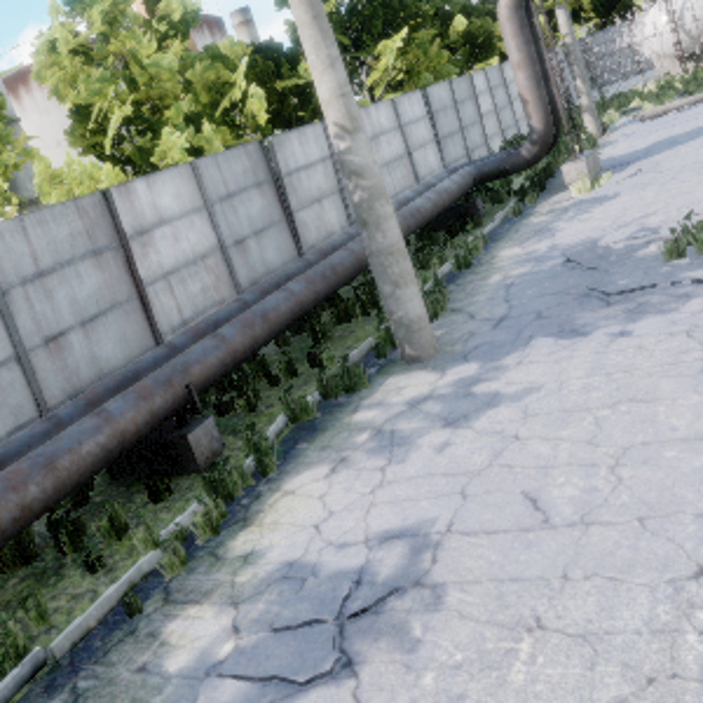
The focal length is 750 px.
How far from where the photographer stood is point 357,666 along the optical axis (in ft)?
16.1

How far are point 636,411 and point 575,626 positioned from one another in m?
2.93

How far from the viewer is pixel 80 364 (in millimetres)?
11155

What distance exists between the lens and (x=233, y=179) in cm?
1583

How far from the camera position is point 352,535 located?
21.3ft

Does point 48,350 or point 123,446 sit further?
point 48,350

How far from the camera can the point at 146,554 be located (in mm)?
6835

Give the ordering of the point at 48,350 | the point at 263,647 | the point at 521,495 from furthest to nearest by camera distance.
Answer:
the point at 48,350, the point at 521,495, the point at 263,647

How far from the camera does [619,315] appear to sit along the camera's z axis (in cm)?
983

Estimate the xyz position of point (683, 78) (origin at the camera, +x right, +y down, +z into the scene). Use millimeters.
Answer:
(13611, -11706, 35312)

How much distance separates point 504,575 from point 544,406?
278 cm

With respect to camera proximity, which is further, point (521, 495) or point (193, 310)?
point (193, 310)

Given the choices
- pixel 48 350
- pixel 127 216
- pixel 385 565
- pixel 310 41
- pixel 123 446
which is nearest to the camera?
pixel 385 565

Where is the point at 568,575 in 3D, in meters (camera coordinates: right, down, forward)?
(1.33, 1.44, 5.28)

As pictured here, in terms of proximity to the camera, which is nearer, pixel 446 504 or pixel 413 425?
pixel 446 504

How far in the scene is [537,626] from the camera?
487 cm

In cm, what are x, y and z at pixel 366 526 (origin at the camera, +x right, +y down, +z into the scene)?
(7, 148, 658)

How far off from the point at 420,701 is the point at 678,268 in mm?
7957

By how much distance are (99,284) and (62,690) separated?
7548 mm

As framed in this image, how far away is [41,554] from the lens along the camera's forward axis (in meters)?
7.90

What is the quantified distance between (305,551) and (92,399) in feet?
12.4

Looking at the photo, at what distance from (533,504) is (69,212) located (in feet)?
27.7

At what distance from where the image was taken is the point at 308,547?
21.3 ft
